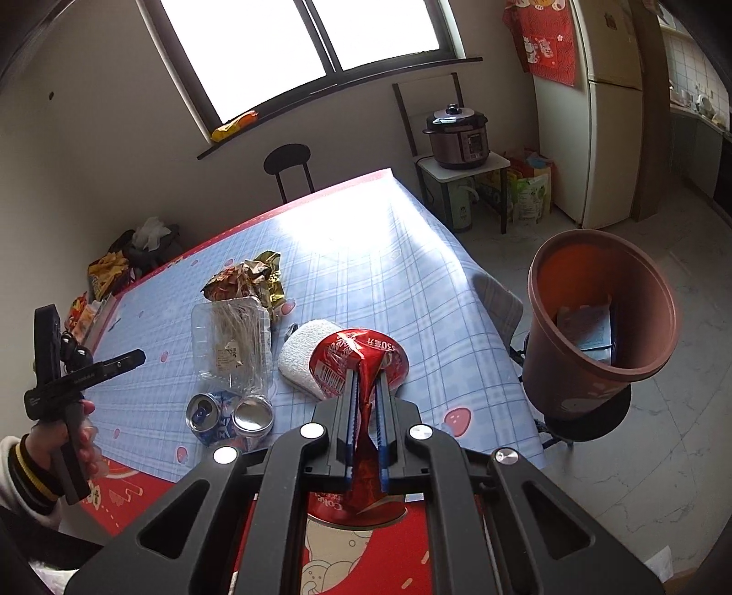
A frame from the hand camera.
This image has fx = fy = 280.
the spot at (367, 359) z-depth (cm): 12
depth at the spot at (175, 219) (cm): 131
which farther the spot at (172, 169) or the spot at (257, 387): spot at (172, 169)
